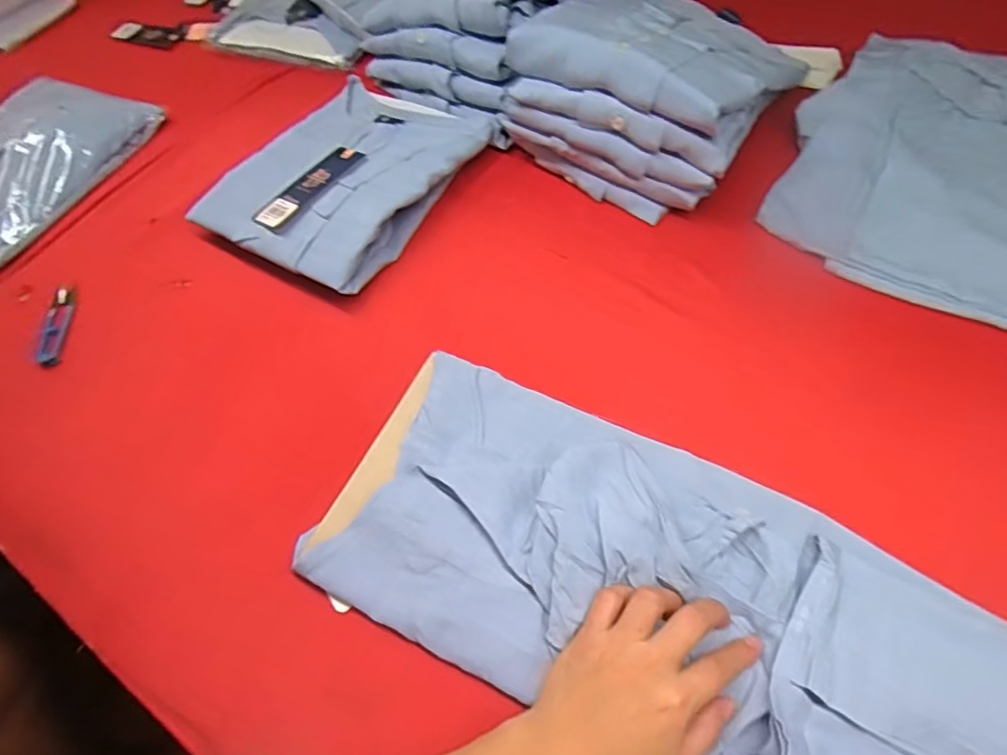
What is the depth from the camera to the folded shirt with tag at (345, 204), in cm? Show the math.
Opposite edges: (185, 216), (493, 124)
Physical size across the line of sight ≈ 33.1 cm
Size in the image = √((493 - 185)² + (216 - 124)²) = 321 px
Focal length ≈ 590 px
Distance from the camera = focal length × physical size / size in the image = 590 × 33.1 / 321 = 60.8 cm
